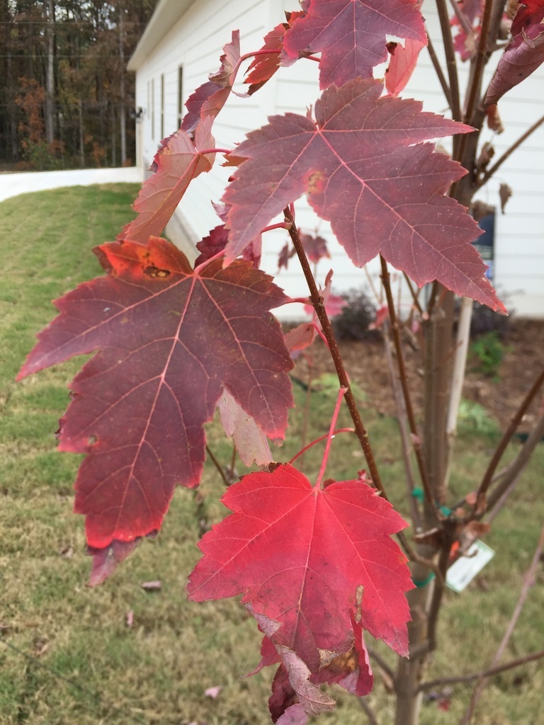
### Tell me how far into the scene the red maple leaf at x=158, y=377 sits, measured from the camera. Give it in centimetres. Round it. Spell it out.
Thirty centimetres.

### 6 centimetres of clearance, enough for the red maple leaf at x=158, y=377?
No.

### How far away does the plant tag sit from the point where this was shot (centimetres)? Round it. Spell it out.
Ninety-four centimetres.

### Estimate how far the brown twig at x=336, y=355 lies from the red maple leaf at x=158, y=377 in the physical scene. Give it in centimetres. Round it. Spell it out.
Eight centimetres.

